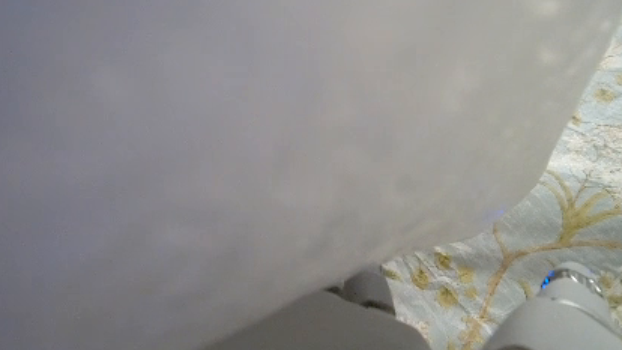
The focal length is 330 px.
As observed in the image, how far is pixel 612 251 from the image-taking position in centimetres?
41.2

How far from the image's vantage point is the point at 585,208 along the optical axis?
448 millimetres

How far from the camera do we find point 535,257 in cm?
45.2

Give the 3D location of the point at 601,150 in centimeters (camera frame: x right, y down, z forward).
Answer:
(46.4, -3.7, 48.7)

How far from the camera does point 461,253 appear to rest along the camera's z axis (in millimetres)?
501

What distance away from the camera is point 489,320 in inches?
17.39

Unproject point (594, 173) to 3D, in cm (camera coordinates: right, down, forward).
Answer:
(43.8, -0.3, 47.0)

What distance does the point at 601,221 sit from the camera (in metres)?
0.430

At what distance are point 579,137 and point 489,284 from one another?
0.280 meters

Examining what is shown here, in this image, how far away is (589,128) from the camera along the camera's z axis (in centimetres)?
52.0

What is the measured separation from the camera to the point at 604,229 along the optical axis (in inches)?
16.75

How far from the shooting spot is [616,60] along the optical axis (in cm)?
57.0

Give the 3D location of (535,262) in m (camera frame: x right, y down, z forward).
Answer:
(0.335, 0.119, 0.450)
